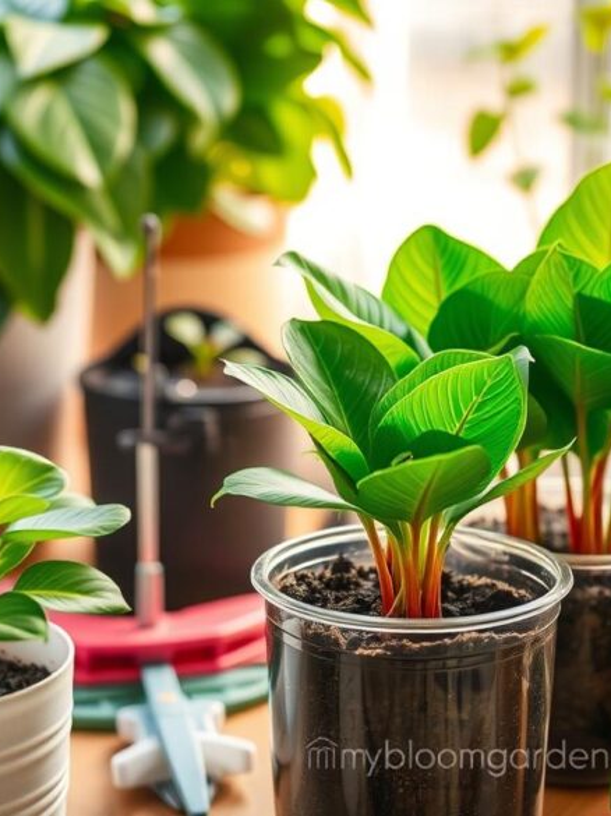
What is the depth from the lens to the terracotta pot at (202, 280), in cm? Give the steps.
Edge pixels: (92, 285), (286, 285)
Real span parallel to the image plane ≈ 21.1 cm
Span in the image = 286 − 92 = 194 px
Focal length ≈ 1460 px
Depth = focal length × real span / span in the image = 1460 × 21.1 / 194 = 158.8 cm
